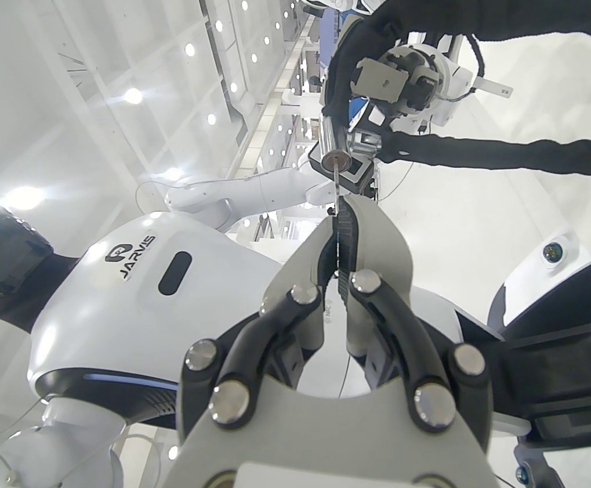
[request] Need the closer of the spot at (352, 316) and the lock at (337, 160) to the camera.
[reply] I'd say the spot at (352, 316).
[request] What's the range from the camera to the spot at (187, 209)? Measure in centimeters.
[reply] I'd estimate 66.3 centimeters.
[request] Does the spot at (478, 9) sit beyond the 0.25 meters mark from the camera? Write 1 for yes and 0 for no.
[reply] 0
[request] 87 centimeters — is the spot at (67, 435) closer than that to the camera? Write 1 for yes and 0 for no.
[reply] 1
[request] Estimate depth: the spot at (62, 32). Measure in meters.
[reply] Close to 2.615 meters.
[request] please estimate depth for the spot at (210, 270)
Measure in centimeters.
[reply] About 46.3 centimeters from the camera.
